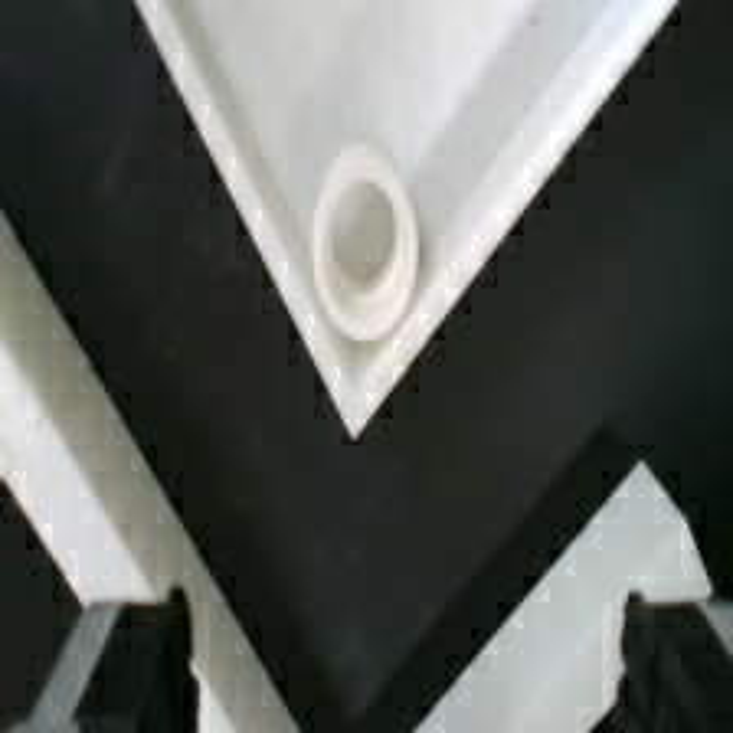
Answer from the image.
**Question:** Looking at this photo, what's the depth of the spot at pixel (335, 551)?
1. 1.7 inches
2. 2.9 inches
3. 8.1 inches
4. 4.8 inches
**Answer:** 3.

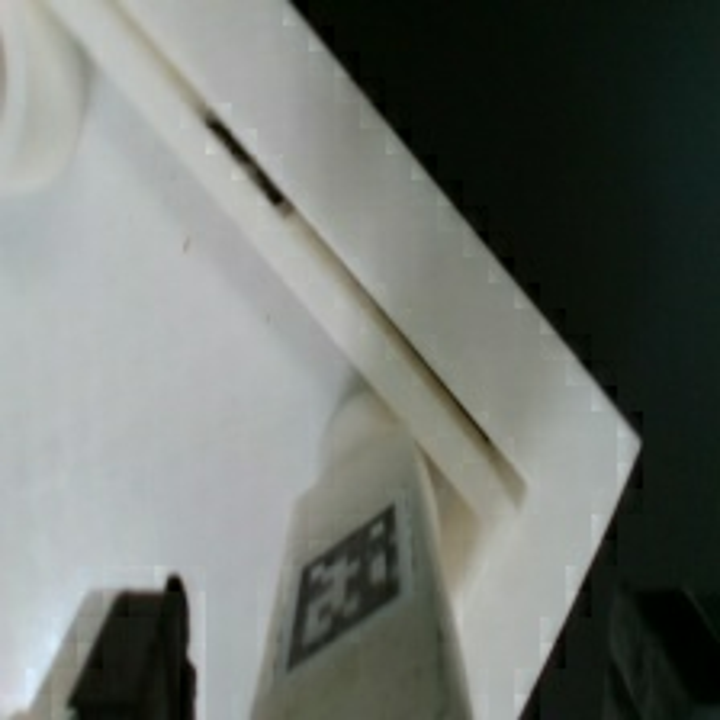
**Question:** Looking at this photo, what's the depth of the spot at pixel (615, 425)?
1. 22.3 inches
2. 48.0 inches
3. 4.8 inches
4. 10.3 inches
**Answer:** 3.

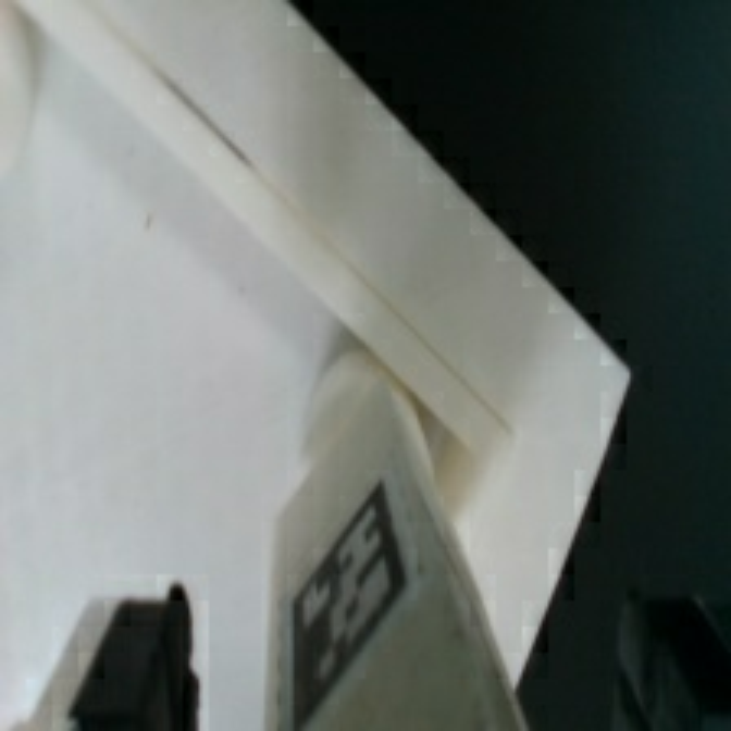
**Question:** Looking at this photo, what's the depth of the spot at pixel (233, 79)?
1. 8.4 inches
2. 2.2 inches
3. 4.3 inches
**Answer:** 3.

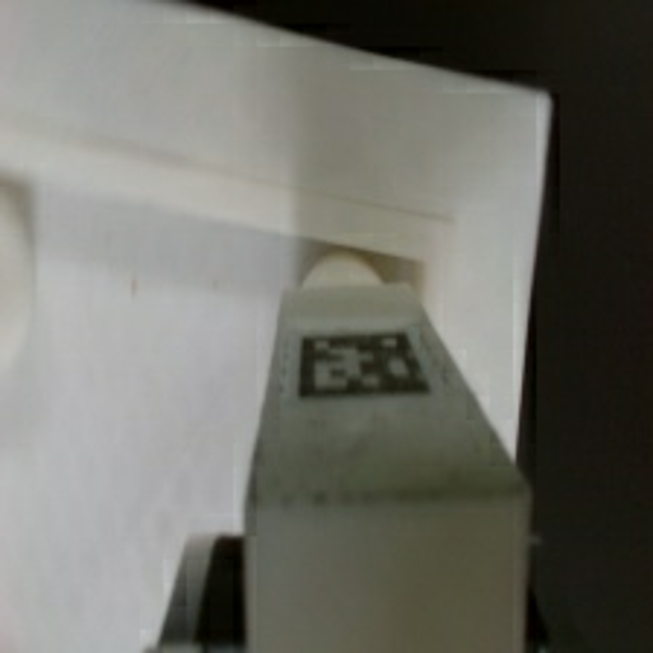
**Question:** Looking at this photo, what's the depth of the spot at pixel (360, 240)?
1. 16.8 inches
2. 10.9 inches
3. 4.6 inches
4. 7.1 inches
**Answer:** 3.

